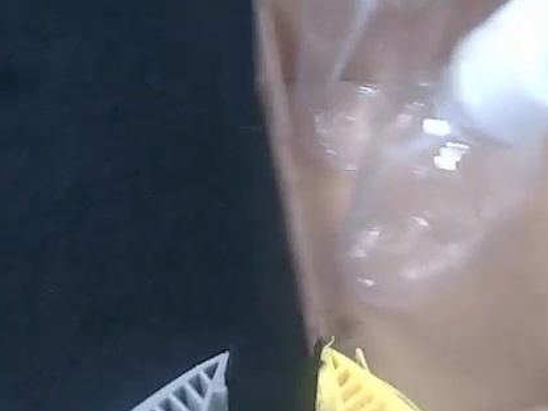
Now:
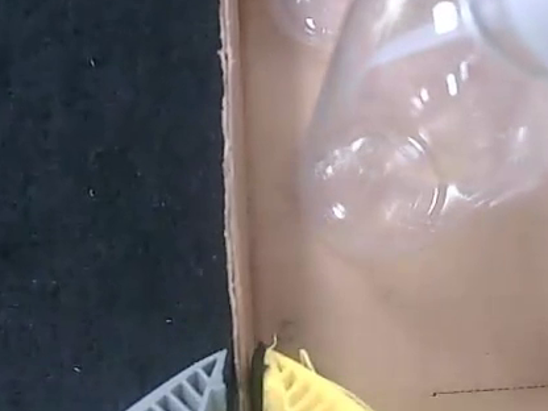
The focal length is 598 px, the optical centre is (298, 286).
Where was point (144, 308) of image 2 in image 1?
hidden
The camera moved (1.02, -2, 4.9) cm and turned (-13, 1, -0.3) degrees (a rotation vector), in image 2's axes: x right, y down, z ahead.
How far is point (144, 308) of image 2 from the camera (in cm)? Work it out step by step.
Same point in image 1: hidden, so can't triangulate
Depth: about 16.5 cm
